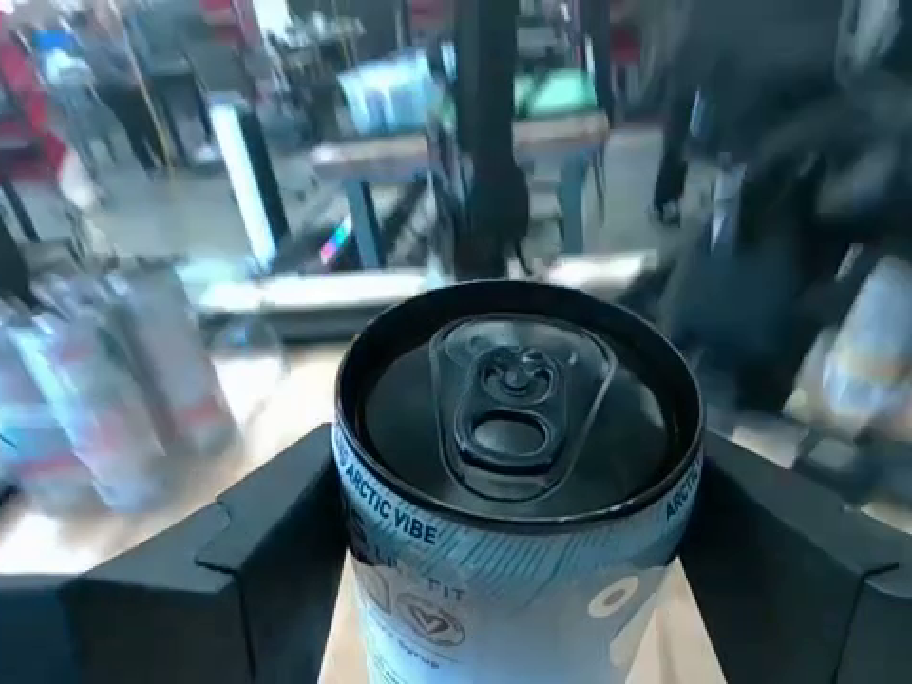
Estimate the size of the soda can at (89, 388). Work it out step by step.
Physical size: about 15.9 cm
Edge pixels: (49, 314), (153, 505)
Size in the image = sqrt((153 - 49)^2 + (505 - 314)^2) = 217 px
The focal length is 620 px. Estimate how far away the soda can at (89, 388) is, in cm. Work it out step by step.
Depth = focal length * physical size / size in the image = 620 * 15.9 / 217 = 45.4 cm
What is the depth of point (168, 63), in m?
4.035
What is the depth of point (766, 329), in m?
0.221
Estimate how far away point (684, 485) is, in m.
0.081
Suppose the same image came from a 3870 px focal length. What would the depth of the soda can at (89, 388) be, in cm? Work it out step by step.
Depth = focal length * physical size / size in the image = 3870 * 15.9 / 217 = 283.6 cm
